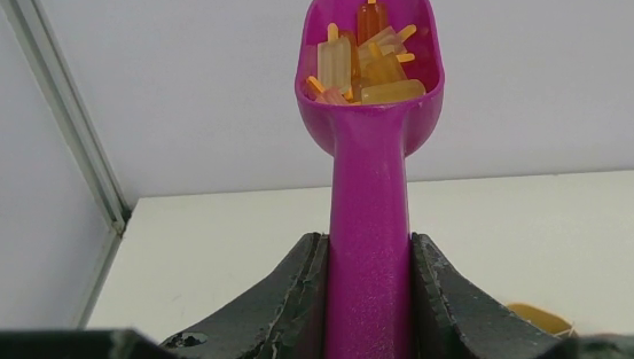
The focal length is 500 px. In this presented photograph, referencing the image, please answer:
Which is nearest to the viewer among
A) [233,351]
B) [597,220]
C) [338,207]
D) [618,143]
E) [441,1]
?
[233,351]

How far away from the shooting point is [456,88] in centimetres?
71.5

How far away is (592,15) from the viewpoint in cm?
63.5

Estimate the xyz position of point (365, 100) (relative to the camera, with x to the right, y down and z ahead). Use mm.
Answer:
(19, -30, 189)

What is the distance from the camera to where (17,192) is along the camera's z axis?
0.64 m

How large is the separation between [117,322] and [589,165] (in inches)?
29.74

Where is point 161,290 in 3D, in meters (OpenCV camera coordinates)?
(-0.208, 0.150, 0.700)

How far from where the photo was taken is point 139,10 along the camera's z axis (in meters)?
0.66

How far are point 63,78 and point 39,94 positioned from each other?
0.04m

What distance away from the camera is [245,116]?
2.482 ft

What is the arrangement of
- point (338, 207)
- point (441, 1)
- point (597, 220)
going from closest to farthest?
point (338, 207) → point (441, 1) → point (597, 220)

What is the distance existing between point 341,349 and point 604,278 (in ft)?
2.13

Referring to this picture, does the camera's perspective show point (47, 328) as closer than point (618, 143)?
Yes

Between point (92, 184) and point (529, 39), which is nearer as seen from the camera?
point (529, 39)

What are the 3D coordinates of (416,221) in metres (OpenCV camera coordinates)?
(0.154, 0.065, 0.750)

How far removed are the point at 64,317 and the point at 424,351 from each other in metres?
0.73

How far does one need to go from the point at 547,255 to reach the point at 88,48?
0.69 m

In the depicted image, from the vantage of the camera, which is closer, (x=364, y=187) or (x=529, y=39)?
(x=364, y=187)

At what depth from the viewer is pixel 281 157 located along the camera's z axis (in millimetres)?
802

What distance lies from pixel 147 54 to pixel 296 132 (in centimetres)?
23.0

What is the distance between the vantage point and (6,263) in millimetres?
609

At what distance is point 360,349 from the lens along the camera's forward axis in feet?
0.36

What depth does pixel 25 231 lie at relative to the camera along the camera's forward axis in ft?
2.13
